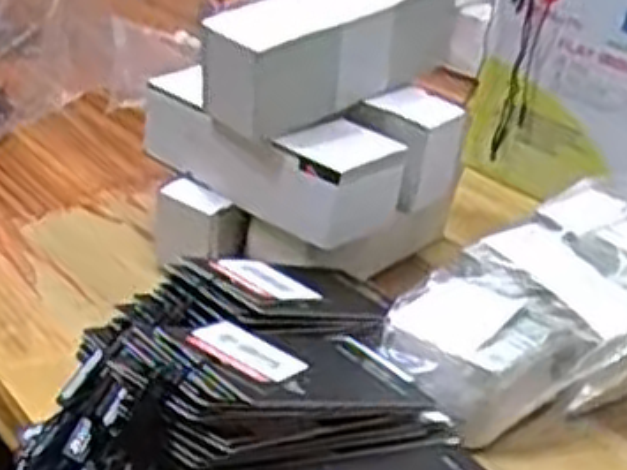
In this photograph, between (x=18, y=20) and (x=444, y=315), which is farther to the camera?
(x=18, y=20)

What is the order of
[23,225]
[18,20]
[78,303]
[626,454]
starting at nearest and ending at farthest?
[626,454]
[78,303]
[23,225]
[18,20]

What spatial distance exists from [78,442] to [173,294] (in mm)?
69

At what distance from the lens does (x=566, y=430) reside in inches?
19.07

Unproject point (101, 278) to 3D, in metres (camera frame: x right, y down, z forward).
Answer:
(-0.103, 0.021, 0.555)

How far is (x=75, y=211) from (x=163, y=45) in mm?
132

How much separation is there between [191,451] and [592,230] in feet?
0.802

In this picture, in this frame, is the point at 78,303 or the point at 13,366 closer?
the point at 13,366

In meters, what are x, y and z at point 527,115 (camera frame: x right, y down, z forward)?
(0.116, -0.065, 0.673)

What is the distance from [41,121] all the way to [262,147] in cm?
28.7

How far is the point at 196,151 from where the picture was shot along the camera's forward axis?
1.791 feet

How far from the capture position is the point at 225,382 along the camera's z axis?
36.0 cm

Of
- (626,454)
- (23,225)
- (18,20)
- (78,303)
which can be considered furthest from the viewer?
(18,20)

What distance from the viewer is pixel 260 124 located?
1.668ft

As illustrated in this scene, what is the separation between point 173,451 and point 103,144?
0.378 metres

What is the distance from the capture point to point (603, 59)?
0.627 metres

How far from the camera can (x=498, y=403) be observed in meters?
0.463

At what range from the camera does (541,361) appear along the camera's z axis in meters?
0.471

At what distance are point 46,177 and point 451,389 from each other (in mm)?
305

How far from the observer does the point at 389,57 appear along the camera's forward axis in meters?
0.552

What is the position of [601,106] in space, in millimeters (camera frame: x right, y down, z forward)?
(145, -64, 630)

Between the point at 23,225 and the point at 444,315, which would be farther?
the point at 23,225

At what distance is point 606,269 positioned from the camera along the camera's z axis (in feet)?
1.710
